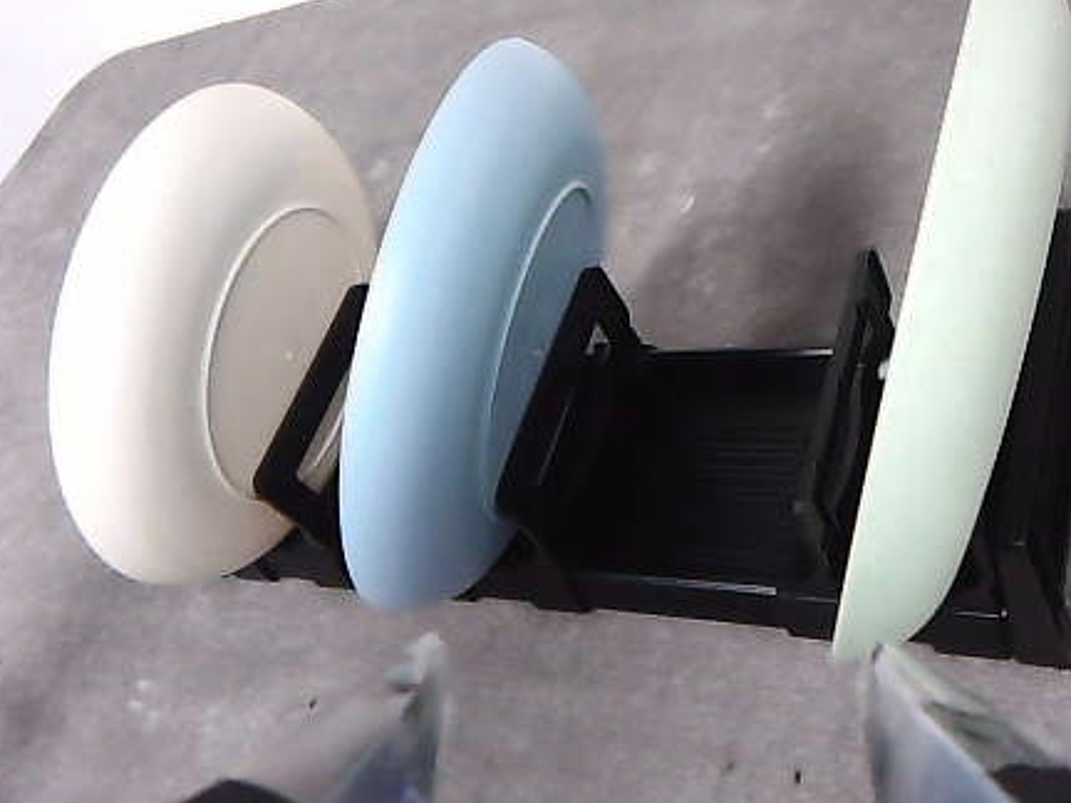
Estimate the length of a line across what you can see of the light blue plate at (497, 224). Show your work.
Actual span: about 18.3 cm
Opposite edges: (377, 606), (553, 59)
Span in pixels = sqrt((553 - 377)^2 + (606 - 59)^2) = 575 px
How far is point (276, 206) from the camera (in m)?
0.433
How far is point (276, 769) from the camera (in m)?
0.097
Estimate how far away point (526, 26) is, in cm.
70.1
